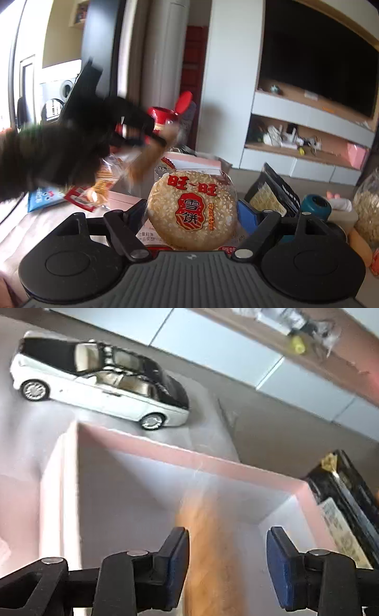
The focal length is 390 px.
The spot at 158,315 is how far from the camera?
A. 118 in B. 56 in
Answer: B
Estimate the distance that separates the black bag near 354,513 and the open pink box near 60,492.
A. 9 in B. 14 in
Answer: B
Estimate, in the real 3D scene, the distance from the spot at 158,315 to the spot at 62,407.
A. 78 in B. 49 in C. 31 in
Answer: B
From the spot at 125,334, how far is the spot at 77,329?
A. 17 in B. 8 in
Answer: B
